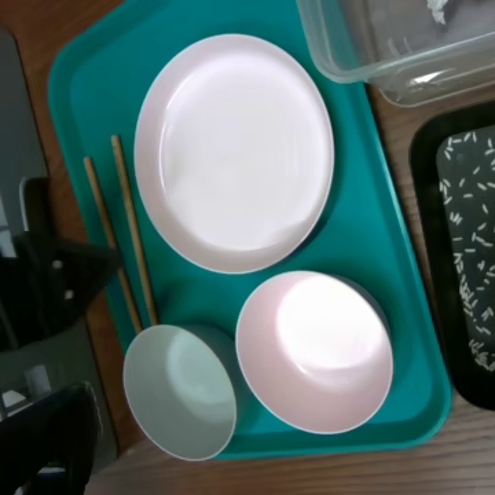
**Question:** Determine the physical width of the white bowl at (312, 344).
**Answer:** 4.5 in

**Question:** distance camera the small cup at (182, 363)
**Answer:** 16.7 in

**Question:** For this image, determine the depth of the white bowl at (312, 344).
**Answer:** 14.0 in

**Question:** How far from the small cup at (182, 363) is the white bowl at (312, 344)?
**Answer:** 5.7 in

